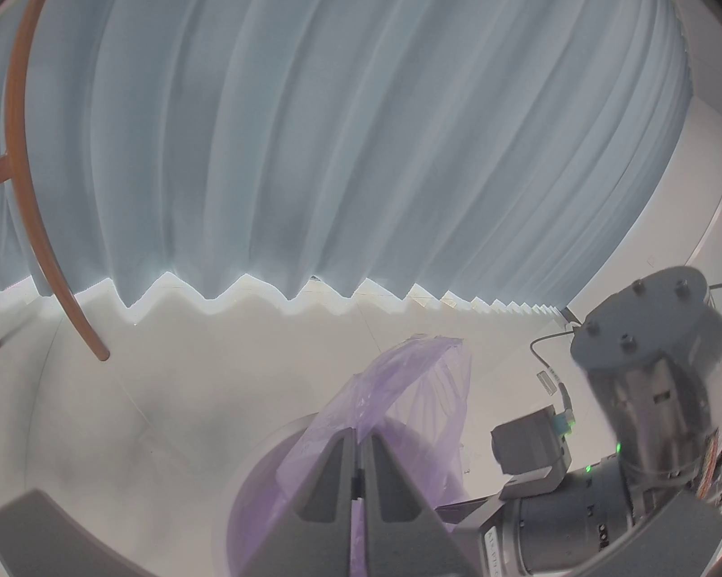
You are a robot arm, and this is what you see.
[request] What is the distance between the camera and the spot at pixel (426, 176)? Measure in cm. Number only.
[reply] 56.0
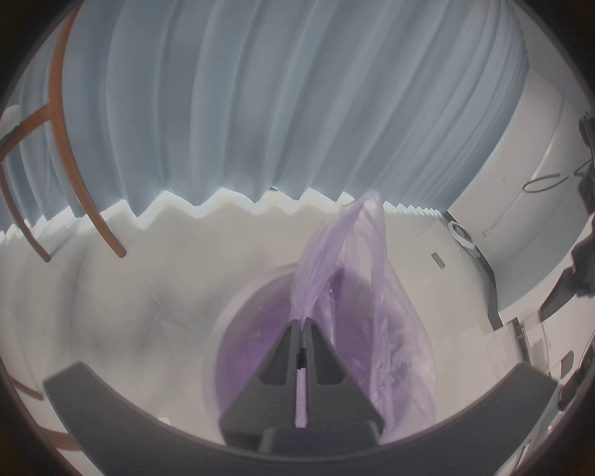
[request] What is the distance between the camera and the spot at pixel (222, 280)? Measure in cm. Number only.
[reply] 35.7
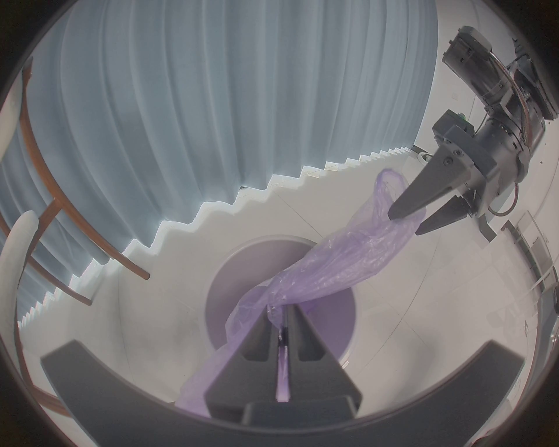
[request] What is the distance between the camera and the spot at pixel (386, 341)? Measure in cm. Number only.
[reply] 30.3
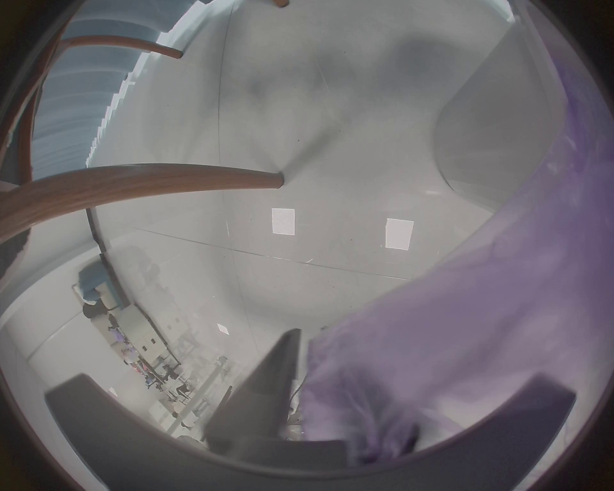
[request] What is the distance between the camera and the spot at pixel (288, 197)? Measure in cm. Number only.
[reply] 30.4
